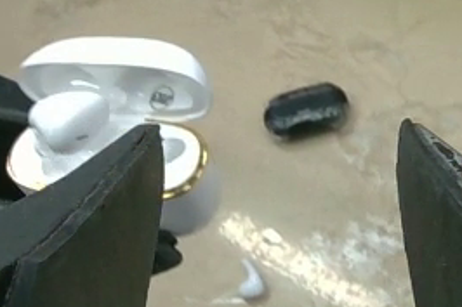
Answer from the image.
Teleop here, how wide is the white earbud at (66, 118) so I can set the jaws, in m? Leave out the unit. 0.019
